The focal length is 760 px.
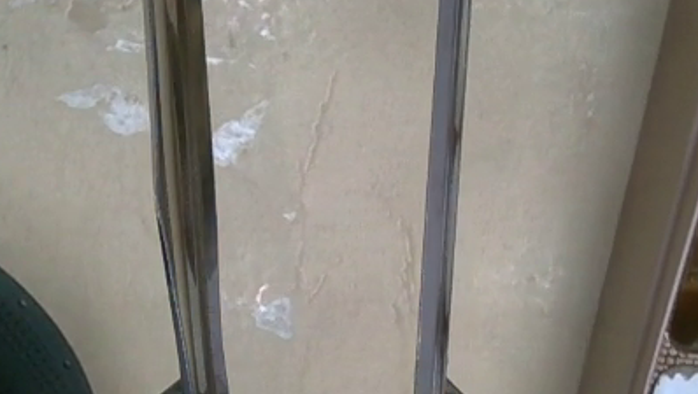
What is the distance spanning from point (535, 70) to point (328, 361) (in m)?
0.13

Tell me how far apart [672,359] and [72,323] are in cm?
22.2

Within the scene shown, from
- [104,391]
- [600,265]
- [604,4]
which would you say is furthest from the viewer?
[104,391]

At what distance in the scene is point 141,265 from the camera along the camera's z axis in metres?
0.29

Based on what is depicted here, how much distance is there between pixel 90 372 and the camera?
1.003ft

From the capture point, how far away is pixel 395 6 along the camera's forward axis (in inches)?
9.92

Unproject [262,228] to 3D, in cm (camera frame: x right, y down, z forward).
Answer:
(-3.2, 1.2, 28.0)

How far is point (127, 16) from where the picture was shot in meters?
0.26

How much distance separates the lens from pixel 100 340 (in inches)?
11.83

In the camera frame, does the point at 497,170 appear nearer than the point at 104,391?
Yes

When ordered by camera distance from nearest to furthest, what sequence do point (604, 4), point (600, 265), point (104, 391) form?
point (604, 4)
point (600, 265)
point (104, 391)

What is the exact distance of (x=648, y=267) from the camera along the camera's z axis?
0.23m

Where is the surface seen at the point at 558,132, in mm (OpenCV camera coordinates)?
(71, -22, 259)

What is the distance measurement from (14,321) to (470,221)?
18.2 centimetres

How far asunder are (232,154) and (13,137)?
81 mm

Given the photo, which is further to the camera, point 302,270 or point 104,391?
point 104,391

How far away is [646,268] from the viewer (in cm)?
22.7

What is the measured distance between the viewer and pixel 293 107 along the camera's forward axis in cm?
26.5

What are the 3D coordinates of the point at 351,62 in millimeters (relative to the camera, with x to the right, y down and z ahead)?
(1, -45, 259)

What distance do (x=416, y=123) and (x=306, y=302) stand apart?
0.263 feet

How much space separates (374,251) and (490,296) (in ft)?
0.15

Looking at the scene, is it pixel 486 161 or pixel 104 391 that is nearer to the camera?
pixel 486 161

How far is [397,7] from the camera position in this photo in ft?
0.83
